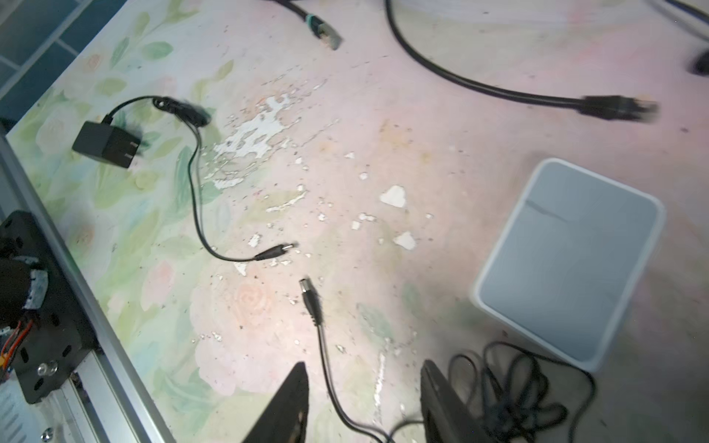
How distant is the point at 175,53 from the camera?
0.304 metres

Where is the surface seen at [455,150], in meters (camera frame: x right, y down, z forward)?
(0.077, -0.061, 0.201)

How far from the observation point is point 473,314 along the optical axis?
6.74 inches

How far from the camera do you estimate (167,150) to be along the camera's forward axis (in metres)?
0.269

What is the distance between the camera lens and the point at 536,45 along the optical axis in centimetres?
20.9

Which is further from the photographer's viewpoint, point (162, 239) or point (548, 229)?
point (162, 239)

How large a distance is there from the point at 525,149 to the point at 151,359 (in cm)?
34.9

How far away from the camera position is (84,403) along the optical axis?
22.0cm

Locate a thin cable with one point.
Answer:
(326, 368)

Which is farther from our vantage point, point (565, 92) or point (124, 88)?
point (124, 88)

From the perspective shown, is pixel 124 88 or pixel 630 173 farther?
pixel 124 88

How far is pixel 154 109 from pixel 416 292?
1.138ft

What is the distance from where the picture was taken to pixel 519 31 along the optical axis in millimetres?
215

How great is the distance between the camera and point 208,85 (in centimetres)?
27.9

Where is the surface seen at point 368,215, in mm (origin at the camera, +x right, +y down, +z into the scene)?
(7, -12, 204)

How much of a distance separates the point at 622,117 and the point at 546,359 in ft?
0.552

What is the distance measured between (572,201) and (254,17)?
36.0 cm

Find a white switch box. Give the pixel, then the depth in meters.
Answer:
(568,264), 0.149 meters

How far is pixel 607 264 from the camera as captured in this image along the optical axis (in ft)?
0.478
